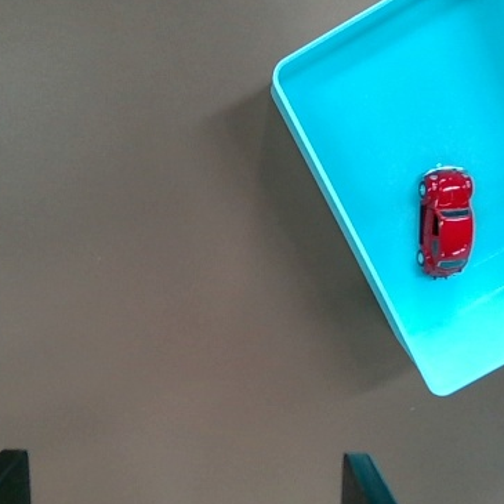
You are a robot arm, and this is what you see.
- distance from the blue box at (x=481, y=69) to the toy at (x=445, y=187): 11 cm
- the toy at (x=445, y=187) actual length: 11 cm
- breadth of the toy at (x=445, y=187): 5 cm
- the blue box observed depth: 49 cm
